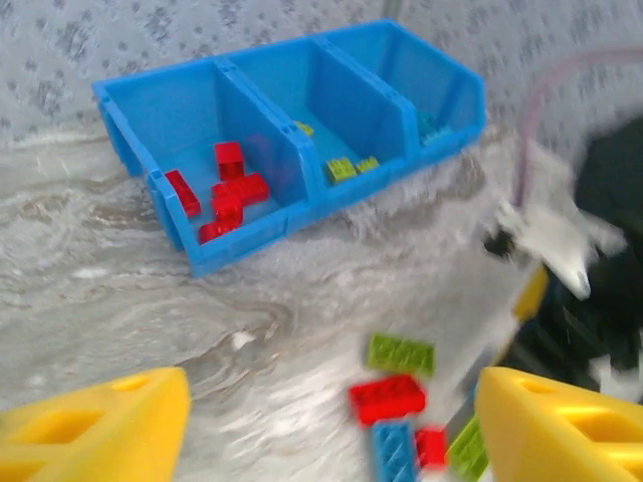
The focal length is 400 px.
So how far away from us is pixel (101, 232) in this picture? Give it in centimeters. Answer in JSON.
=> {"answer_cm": 44.8}
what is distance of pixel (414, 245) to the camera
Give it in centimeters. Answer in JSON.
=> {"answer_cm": 49.3}
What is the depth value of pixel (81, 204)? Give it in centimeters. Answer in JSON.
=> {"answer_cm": 46.8}
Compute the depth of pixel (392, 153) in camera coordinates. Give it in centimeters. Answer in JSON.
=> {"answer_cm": 52.1}
